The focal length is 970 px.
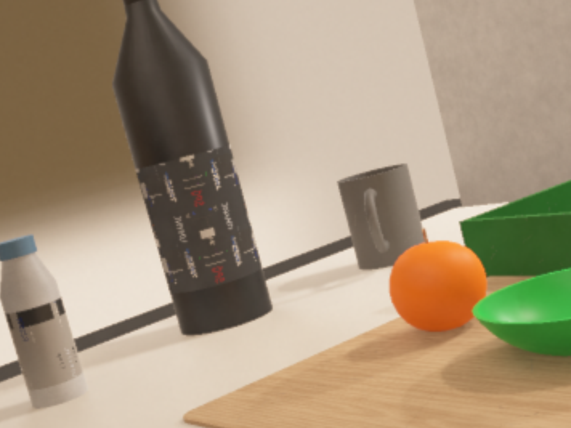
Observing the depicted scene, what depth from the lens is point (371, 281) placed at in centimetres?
89.4

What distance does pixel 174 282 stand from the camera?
2.809 feet

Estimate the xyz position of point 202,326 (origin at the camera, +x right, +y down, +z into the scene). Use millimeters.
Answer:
(-73, 99, 848)

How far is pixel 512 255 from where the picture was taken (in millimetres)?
746

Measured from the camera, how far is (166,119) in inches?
32.52

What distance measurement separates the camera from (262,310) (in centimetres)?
86.1

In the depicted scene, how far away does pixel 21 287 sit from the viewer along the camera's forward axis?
71.8cm

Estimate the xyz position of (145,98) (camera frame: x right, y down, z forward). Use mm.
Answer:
(-120, -98, 826)

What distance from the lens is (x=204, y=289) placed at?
84.1 centimetres

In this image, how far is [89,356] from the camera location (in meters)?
0.883
